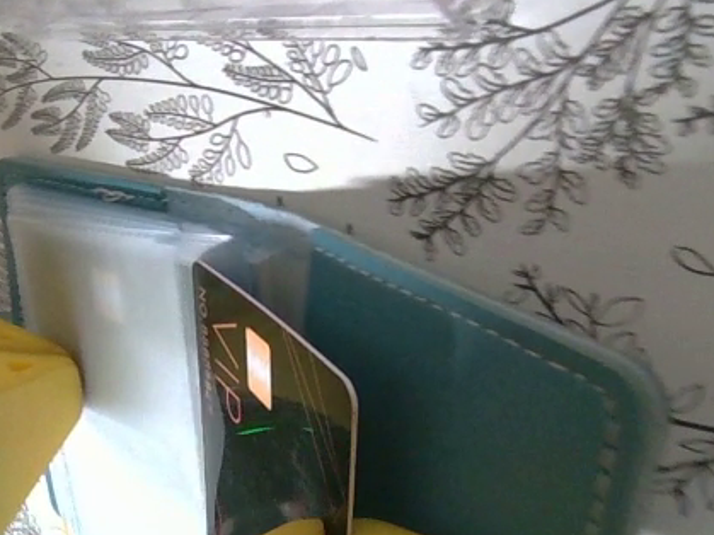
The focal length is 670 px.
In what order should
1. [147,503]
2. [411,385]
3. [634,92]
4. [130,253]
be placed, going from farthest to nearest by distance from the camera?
[147,503] → [130,253] → [411,385] → [634,92]

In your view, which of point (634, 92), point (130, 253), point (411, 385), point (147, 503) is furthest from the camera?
point (147, 503)

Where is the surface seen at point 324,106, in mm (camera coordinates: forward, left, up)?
(107, 5, 26)

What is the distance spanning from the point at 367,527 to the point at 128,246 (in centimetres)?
7.2

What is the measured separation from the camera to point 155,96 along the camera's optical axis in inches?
4.99

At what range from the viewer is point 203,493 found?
13.4cm

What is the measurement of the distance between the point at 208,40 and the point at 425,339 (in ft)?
0.208

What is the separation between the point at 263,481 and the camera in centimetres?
11.1

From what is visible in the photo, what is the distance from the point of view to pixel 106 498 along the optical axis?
16.1cm

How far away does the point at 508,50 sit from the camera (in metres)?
0.090

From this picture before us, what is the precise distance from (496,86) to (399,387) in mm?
48

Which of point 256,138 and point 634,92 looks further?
point 256,138

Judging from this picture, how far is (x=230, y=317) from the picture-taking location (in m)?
0.110

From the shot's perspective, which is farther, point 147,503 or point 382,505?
point 147,503

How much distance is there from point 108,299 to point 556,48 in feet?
0.316

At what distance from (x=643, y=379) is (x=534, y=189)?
0.098 feet

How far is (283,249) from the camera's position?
115 mm

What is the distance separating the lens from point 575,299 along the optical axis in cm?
9.4

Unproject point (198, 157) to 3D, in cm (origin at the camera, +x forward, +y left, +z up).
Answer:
(12.5, 3.0, 2.1)

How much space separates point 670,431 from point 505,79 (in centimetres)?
5.3

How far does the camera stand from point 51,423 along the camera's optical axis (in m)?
0.137

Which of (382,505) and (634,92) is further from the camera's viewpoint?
(382,505)

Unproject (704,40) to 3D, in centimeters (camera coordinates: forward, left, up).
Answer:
(7.8, -3.9, 2.6)
